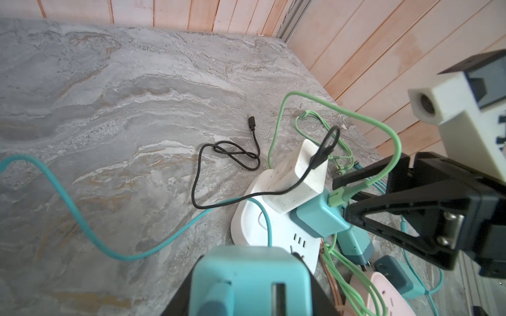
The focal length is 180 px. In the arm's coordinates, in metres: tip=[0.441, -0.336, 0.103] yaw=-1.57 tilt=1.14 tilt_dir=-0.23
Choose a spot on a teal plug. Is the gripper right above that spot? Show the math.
Teal plug: pixel (246, 279)
Spot straight below the gripper: (247, 264)
Error right in the picture: about -0.016 m
Error up in the picture: about -0.009 m
Picture right, in the arm's axes = (cos(yaw), sin(yaw)) = (cos(-1.57), sin(-1.57)) = (0.001, -1.000)
Picture up, in the arm's axes = (-sin(yaw), cos(yaw)) = (1.000, 0.001)
Move = error right * picture right + error up * picture up = -0.016 * (0.001, -1.000) + (-0.009) * (1.000, 0.001) = (-0.009, 0.016) m
Goal = tip + move = (0.441, -0.336) + (-0.009, 0.016) = (0.432, -0.320) m
Distance to move = sqrt((-0.009)^2 + 0.016^2) = 0.018 m
Lined up (within 0.02 m)? 0.018 < 0.02, so yes
